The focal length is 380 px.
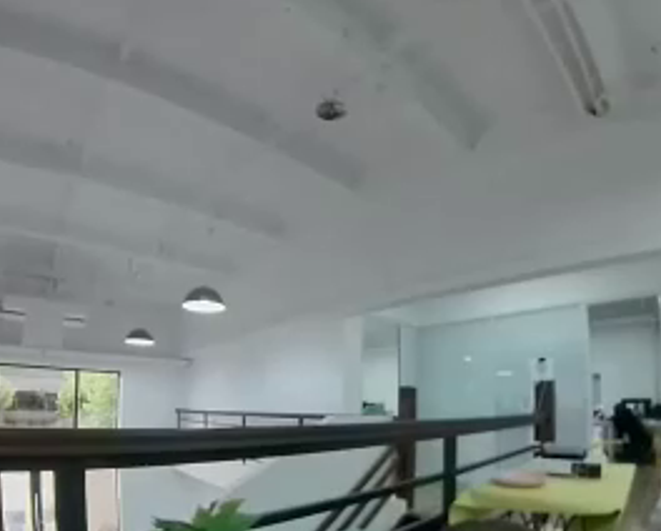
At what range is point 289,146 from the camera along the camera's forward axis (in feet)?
13.94

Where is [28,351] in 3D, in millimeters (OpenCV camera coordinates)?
(-4941, 1116, 5141)

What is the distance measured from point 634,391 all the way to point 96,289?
8498 mm

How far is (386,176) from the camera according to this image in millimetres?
4872

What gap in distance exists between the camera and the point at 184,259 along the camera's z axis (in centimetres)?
602.8

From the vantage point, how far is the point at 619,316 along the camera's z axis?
4.49 meters

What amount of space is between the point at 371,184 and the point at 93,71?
3.31 m

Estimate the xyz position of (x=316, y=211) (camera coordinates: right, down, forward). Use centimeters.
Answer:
(-19.9, -79.2, 568.3)

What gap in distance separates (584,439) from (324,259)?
4234mm

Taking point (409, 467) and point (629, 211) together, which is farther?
point (409, 467)

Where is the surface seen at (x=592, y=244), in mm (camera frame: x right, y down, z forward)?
(2262, -295, 3005)

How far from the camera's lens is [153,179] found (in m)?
4.68

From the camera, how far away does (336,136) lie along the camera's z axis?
4.31 meters

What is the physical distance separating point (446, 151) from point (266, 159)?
2.06 m

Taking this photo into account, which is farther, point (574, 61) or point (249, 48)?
point (249, 48)

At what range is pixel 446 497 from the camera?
1.45 metres

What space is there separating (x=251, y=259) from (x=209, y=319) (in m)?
1.69

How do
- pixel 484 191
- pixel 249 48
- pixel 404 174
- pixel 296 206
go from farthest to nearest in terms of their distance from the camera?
pixel 296 206 → pixel 404 174 → pixel 484 191 → pixel 249 48

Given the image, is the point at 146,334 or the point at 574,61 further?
the point at 146,334

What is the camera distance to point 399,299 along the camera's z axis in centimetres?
435.1

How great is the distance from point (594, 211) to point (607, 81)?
1.13m

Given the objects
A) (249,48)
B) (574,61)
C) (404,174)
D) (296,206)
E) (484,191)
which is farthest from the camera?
(296,206)

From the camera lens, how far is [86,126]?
375.1 centimetres
